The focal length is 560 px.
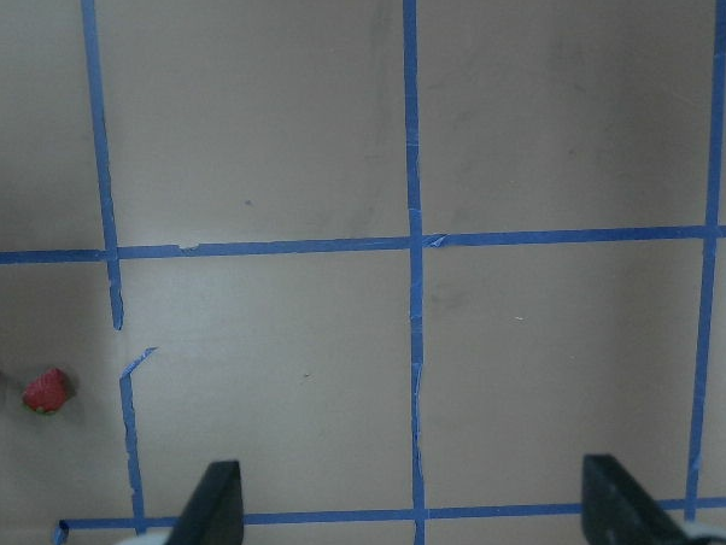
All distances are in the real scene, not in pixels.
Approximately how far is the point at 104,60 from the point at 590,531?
44.6 centimetres

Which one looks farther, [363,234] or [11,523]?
[11,523]

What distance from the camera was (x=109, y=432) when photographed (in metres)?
0.475

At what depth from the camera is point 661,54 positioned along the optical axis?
42.3 cm

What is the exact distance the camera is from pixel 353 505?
48.5 centimetres

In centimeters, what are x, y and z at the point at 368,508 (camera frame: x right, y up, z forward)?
(0.5, -20.4, 48.5)

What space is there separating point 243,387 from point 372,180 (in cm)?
20.2

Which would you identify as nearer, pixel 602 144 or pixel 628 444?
pixel 602 144

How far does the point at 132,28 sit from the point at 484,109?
0.902 ft

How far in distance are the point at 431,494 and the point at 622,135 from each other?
0.335m

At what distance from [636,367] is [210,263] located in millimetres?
361

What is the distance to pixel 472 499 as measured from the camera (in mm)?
483

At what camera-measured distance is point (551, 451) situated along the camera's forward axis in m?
0.476

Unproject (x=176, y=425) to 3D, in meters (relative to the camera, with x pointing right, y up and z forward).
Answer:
(-0.157, -0.129, 0.473)

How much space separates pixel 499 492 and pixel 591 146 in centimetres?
29.8

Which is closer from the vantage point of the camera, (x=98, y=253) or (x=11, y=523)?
(x=98, y=253)

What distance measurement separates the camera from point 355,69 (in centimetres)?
42.7

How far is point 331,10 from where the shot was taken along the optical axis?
420 mm

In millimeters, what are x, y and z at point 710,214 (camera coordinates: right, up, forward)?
(277, 47, 443)

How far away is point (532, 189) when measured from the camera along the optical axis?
441 mm

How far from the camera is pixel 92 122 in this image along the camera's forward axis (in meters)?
0.434
